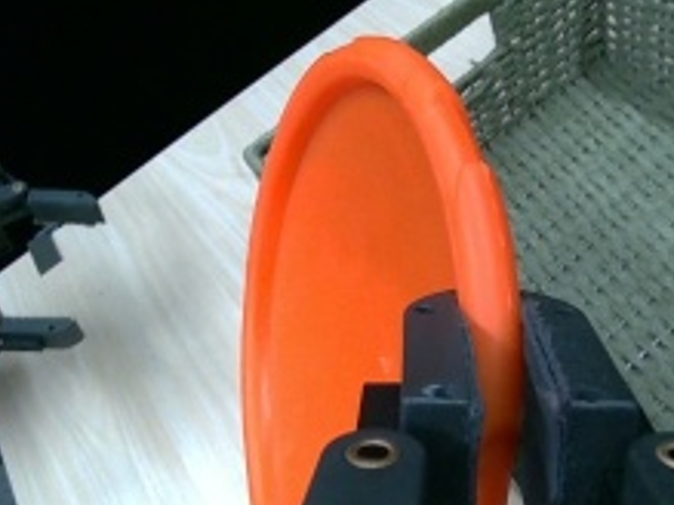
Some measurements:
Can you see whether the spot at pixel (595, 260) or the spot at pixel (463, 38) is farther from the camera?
the spot at pixel (463, 38)
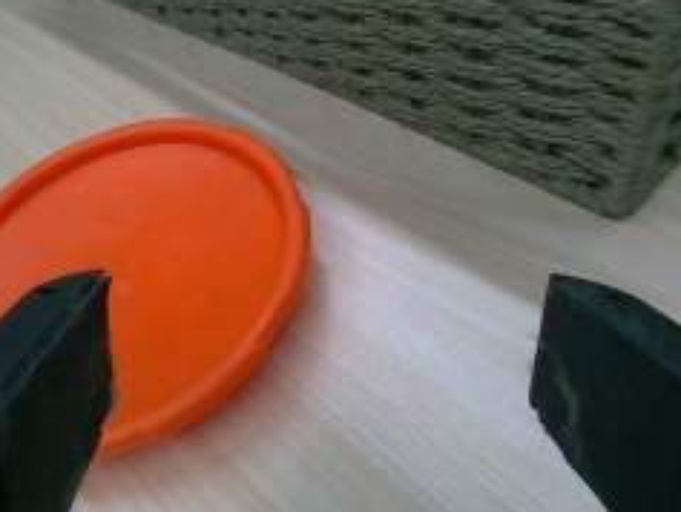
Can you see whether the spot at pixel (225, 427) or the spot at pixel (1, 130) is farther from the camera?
the spot at pixel (1, 130)
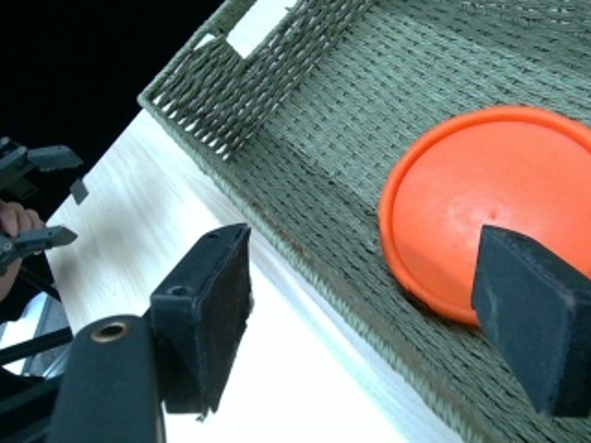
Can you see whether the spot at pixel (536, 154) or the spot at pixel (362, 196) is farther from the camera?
the spot at pixel (362, 196)
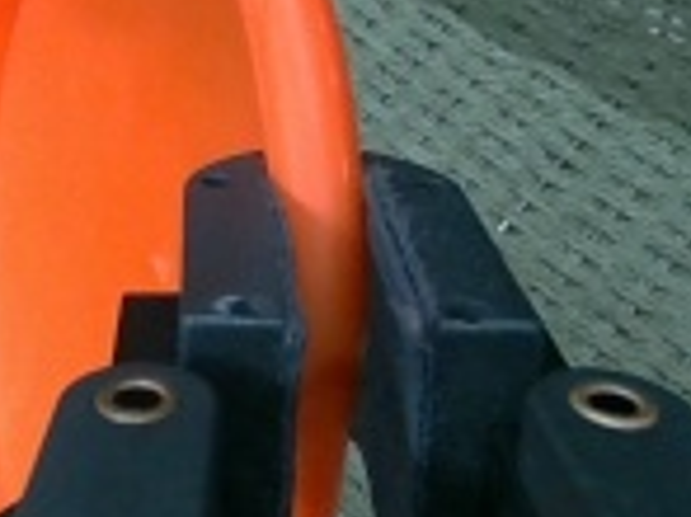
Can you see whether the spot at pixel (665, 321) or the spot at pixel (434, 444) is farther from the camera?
the spot at pixel (665, 321)
